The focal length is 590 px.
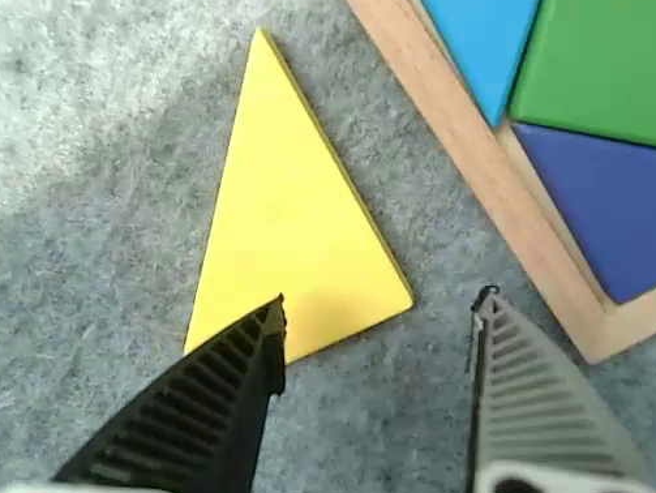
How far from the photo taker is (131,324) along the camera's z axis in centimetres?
15.1

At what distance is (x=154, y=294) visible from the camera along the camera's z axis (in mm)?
148

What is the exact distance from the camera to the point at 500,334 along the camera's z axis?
0.355 ft

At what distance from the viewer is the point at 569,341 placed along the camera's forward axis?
5.82 inches

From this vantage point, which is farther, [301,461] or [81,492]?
[301,461]

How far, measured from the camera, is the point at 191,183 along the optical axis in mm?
136

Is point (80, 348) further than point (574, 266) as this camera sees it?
Yes

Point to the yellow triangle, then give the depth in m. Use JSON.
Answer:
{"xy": [286, 223], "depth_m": 0.129}

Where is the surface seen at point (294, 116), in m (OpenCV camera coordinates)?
(-0.007, -0.027, 0.121)

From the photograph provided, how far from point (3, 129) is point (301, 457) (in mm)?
113

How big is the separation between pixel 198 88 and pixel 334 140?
3.2 cm

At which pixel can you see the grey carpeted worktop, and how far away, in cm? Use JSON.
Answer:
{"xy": [58, 112], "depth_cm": 13.1}

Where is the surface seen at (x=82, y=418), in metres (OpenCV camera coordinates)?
(-0.068, 0.047, 0.163)

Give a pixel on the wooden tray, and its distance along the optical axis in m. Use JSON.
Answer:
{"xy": [464, 138], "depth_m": 0.122}

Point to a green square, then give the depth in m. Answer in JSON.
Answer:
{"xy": [631, 34], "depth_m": 0.110}

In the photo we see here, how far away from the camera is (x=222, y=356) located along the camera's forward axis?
0.111 meters

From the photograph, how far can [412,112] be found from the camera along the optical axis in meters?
0.128

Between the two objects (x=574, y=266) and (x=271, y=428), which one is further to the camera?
(x=271, y=428)

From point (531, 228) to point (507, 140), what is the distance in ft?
0.066

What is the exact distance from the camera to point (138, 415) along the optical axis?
92mm

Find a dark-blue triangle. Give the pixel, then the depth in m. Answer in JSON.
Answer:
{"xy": [644, 210], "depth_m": 0.124}

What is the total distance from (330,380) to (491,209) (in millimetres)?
62
